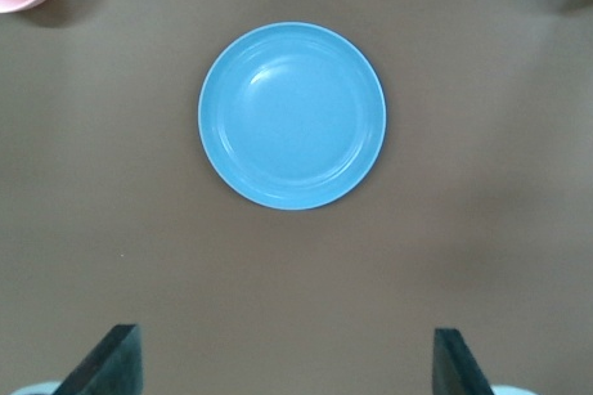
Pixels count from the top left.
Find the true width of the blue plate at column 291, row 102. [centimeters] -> 20.0 centimeters
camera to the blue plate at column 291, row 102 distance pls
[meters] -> 0.544 meters
